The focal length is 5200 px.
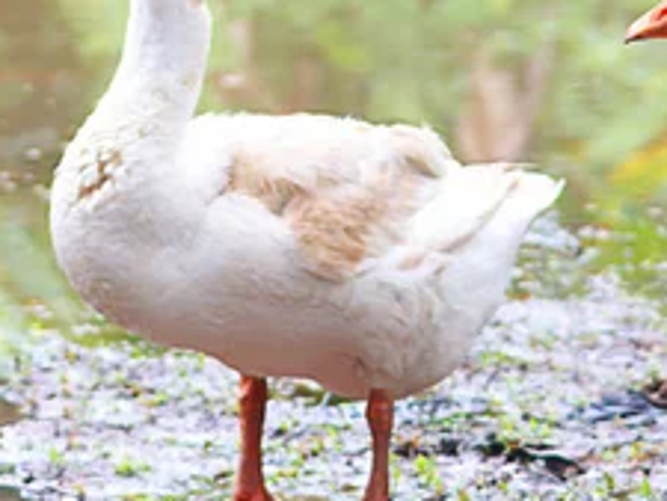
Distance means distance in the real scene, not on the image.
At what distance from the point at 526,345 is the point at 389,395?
2702mm

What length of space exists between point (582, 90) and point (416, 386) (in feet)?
29.5

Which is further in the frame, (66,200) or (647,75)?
(647,75)

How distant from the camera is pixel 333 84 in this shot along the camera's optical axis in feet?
64.5

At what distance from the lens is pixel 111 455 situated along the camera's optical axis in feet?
38.6

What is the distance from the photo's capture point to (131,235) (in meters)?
10.2

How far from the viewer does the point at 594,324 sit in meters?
13.9

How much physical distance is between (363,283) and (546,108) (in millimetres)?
8619

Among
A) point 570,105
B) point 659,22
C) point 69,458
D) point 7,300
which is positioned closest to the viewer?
point 659,22

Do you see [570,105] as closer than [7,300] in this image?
No

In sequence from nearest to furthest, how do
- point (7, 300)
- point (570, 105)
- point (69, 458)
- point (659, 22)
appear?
point (659, 22), point (69, 458), point (7, 300), point (570, 105)

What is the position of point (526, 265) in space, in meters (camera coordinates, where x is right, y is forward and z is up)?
(0.56, 15.04, -0.04)

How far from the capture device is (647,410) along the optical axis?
12452 mm

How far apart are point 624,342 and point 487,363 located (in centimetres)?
54

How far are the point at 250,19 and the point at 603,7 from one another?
178 centimetres

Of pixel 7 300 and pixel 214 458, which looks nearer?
pixel 214 458

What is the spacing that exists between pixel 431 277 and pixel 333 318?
0.34 metres

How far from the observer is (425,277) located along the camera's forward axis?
10.7 m

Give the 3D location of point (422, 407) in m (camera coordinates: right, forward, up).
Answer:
(0.21, 12.52, -0.38)

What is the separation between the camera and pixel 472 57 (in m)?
20.7

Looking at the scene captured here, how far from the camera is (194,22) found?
1083 centimetres

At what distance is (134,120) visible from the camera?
10365mm

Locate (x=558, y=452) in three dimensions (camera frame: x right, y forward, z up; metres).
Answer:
(0.51, 11.70, -0.45)
